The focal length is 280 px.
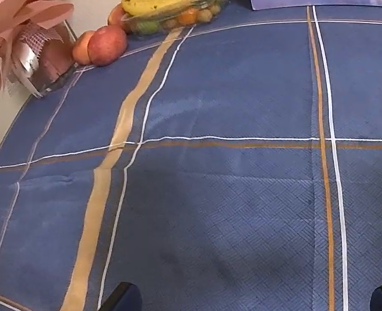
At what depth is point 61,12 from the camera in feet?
1.25

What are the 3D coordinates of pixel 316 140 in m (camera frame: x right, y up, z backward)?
(0.107, 0.016, -0.221)

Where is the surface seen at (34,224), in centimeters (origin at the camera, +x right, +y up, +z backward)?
(-20.5, -7.6, -30.7)

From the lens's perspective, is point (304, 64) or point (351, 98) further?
point (304, 64)

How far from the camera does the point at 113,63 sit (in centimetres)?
47.3

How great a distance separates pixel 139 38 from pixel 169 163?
1.127ft

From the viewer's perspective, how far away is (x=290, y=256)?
0.17 metres

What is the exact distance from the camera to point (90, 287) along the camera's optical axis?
0.732 feet

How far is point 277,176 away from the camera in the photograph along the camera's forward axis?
215mm

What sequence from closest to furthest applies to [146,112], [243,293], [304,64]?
1. [243,293]
2. [304,64]
3. [146,112]

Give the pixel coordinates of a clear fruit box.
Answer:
(167,21)

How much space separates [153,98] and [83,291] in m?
0.23

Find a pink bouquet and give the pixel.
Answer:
(14,34)

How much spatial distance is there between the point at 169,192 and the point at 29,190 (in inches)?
9.74

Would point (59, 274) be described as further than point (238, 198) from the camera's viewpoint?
Yes

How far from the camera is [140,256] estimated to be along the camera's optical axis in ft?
0.72

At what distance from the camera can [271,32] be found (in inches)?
13.57

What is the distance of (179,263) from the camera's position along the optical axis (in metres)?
0.20

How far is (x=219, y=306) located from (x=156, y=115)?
0.22 m
